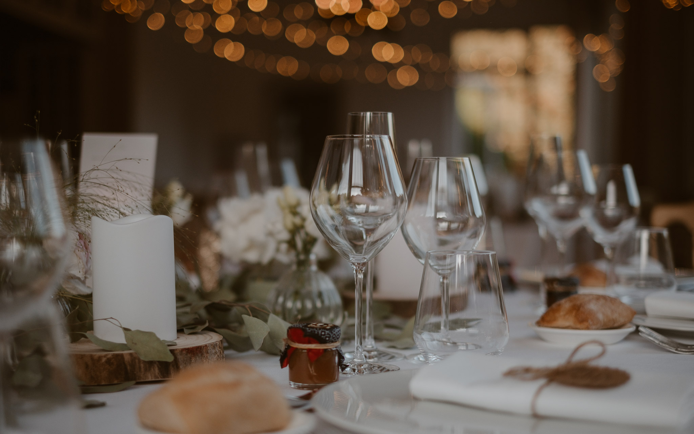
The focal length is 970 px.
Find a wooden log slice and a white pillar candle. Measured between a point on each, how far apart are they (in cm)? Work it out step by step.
Wooden log slice: pixel (137, 367), depth ~ 88.0 cm
White pillar candle: pixel (133, 275), depth ~ 89.7 cm
Difference across the image ~ 8.3 cm
Depth difference = 89.7 - 88.0 = 1.7 cm
Total distance = sqrt(difference across the image**2 + depth difference**2) = sqrt(8.3**2 + 1.7**2) = 8.5 cm
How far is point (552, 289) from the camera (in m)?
1.234
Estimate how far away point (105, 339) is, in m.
0.903
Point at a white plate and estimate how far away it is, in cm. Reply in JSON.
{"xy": [582, 334], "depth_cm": 103.9}
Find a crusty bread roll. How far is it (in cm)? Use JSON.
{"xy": [587, 313], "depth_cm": 104.8}
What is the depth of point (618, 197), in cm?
135.6
